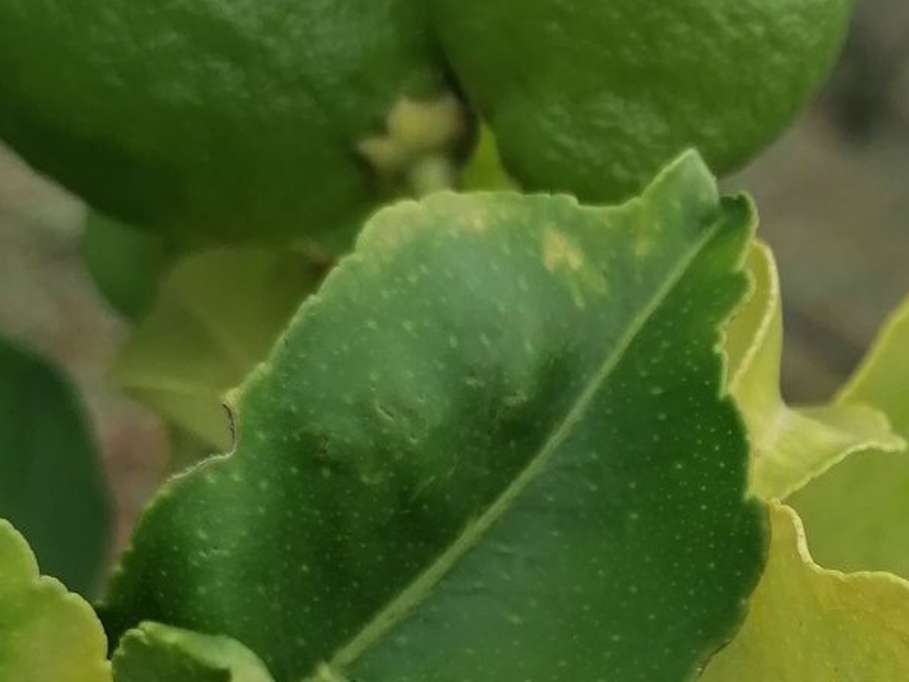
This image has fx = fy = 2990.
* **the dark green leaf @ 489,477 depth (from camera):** 214 mm
